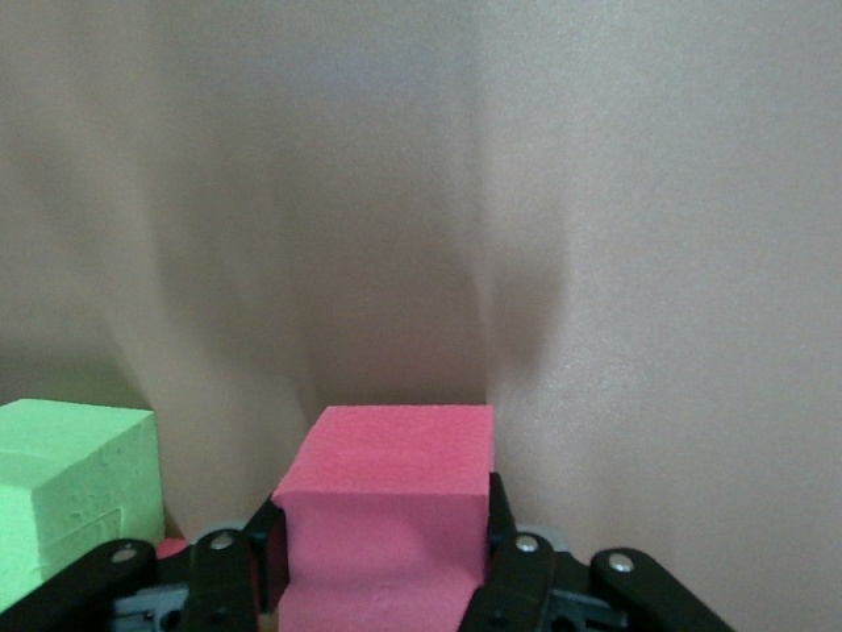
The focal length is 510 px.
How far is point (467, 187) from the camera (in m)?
0.17
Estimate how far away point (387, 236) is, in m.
0.18
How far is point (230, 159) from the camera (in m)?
0.18
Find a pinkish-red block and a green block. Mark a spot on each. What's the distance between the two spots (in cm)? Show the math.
Pinkish-red block: at (382, 494), depth ≈ 12.9 cm
Green block: at (80, 473), depth ≈ 17.0 cm
Offset across the image ≈ 10.5 cm
Depth offset = 17.0 - 12.9 = 4.1 cm
Total distance = √(offset across the image² + depth offset²) = √(10.5² + 4.1²) = 11.3 cm
